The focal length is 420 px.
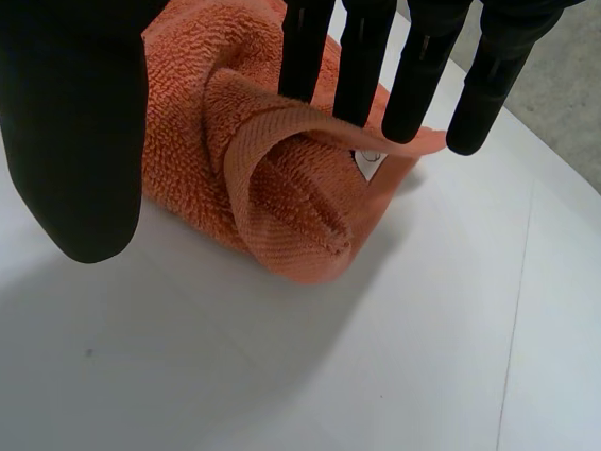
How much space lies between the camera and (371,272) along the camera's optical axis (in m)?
0.18

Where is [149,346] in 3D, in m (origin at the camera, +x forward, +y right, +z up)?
(0.112, -0.041, -0.033)

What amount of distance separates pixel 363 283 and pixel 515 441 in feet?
0.28

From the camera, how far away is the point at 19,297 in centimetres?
10.3

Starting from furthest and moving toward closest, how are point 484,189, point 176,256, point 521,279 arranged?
1. point 484,189
2. point 521,279
3. point 176,256

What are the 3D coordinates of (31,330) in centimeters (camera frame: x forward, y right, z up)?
(10.0, -6.5, -2.5)

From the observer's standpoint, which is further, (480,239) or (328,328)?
(480,239)

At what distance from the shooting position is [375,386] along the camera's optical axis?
0.475 ft

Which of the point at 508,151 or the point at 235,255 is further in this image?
the point at 508,151

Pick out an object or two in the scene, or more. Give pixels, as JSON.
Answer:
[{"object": "small white label", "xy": [366, 163]}]

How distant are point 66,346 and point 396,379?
0.11 metres

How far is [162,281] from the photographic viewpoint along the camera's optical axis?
126 millimetres

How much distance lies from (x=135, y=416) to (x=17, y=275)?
0.154 ft

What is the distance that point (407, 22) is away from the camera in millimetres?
543

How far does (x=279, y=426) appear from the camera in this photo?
0.388 ft

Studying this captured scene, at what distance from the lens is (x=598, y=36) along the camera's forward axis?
1.562 feet

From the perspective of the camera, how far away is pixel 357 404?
13.6 centimetres

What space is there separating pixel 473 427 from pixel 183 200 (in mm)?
136
